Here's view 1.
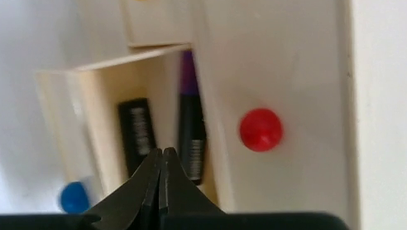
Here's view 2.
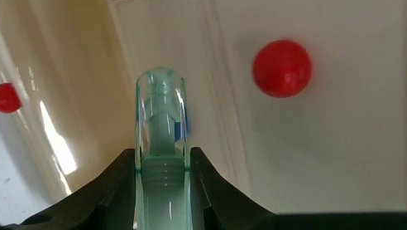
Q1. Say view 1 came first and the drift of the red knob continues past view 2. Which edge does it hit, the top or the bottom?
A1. The top

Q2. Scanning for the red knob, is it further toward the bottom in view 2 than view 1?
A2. No

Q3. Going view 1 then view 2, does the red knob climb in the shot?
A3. Yes

